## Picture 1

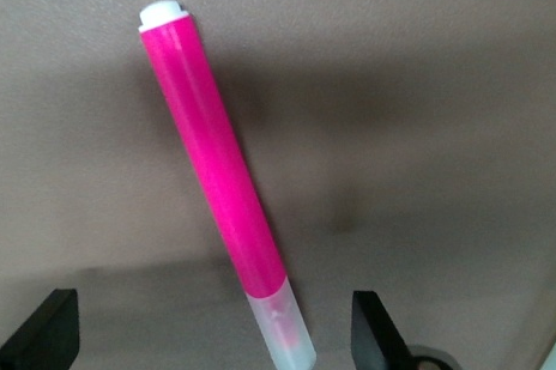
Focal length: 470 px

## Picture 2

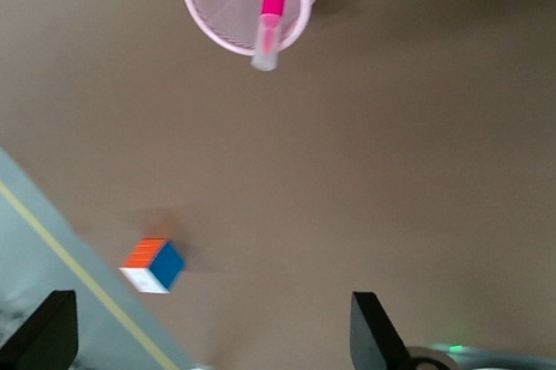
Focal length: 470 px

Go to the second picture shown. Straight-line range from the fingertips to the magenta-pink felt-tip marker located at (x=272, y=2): 184 millimeters.
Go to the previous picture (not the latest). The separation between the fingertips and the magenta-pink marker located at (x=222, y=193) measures 47 millimeters.
